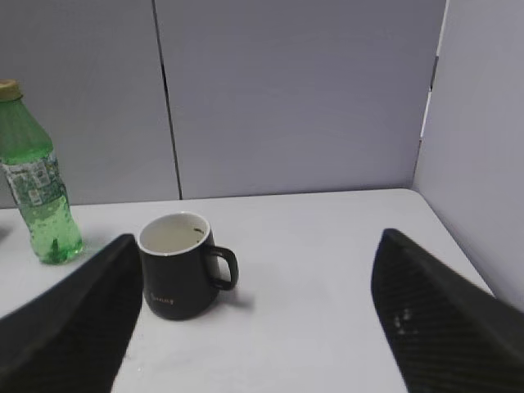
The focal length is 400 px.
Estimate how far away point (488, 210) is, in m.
0.498
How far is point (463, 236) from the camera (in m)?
0.552
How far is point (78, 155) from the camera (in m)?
0.622
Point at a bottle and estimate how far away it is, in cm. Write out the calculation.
Pixel: (28, 159)
Endpoints: (3, 79), (59, 262)
Size in the image = sqrt((59 - 3)^2 + (262 - 79)^2) = 191 px
Physical size: about 23.9 cm
Distance from the camera = focal length * physical size / size in the image = 400 * 23.9 / 191 = 50.1 cm
